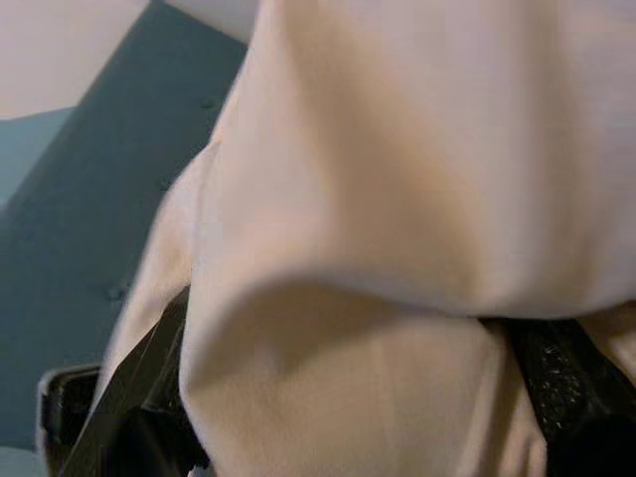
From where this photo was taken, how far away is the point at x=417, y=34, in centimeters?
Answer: 6.8
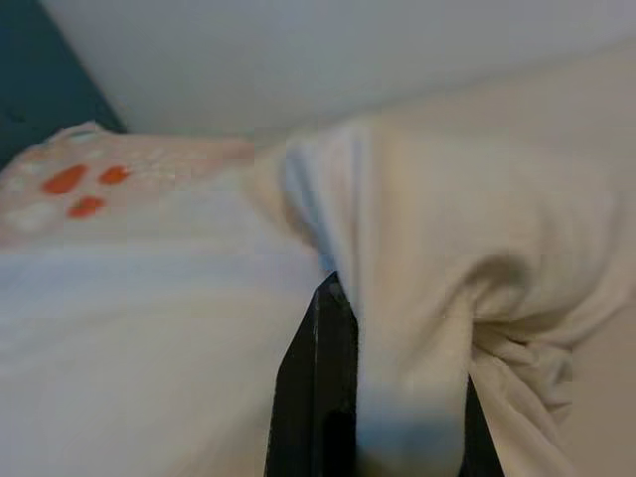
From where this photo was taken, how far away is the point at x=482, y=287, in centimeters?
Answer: 8.6
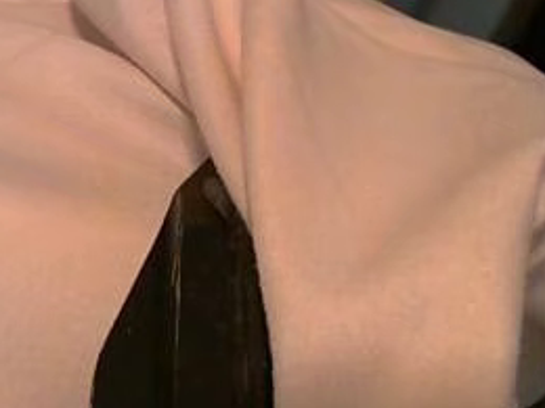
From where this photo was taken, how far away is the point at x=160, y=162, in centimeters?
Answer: 11.2
